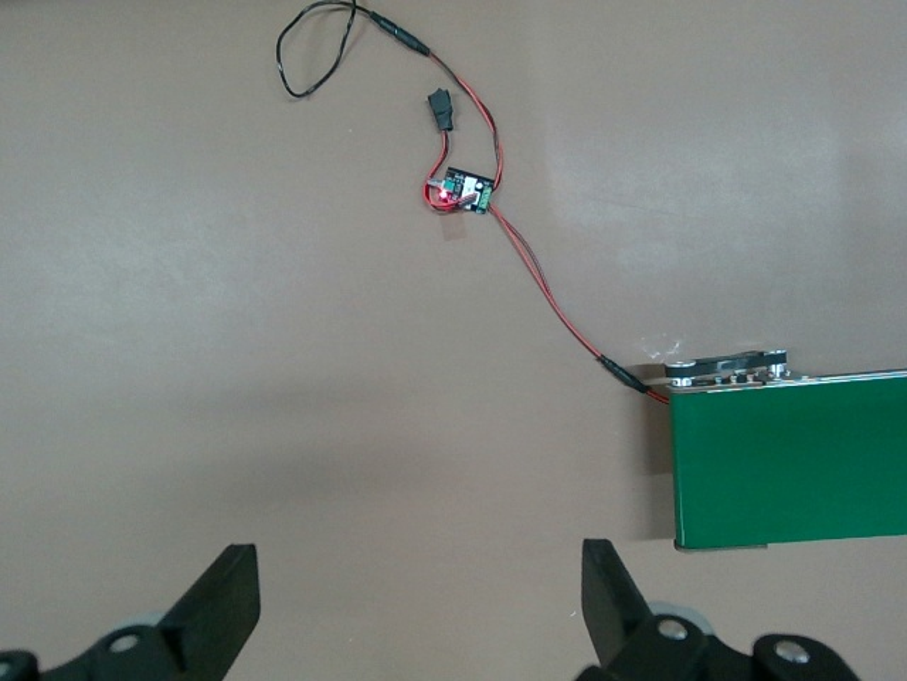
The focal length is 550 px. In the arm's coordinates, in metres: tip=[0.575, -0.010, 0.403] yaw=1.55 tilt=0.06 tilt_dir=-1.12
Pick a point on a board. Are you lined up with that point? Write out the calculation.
Board: pixel (465, 189)
Spot straight below the gripper: (471, 359)
Offset right in the picture ≈ -0.003 m
Offset up in the picture ≈ 0.172 m
Picture right, in the arm's axes = (cos(yaw), sin(yaw)) = (cos(1.55), sin(1.55)) = (0.021, 1.000)
Picture up, in the arm's axes = (-sin(yaw), cos(yaw)) = (-1.000, 0.021)
Move = offset right × picture right + offset up × picture up = -0.003 × (0.021, 1.000) + 0.172 × (-1.000, 0.021) = (-0.172, 0.001) m
New position = tip + move = (0.575, -0.010) + (-0.172, 0.001) = (0.403, -0.009) m
Distance to move = √((-0.172)² + 0.001²) = 0.172 m
Lined up (within 0.02 m)? 0.172 ≥ 0.02, so no
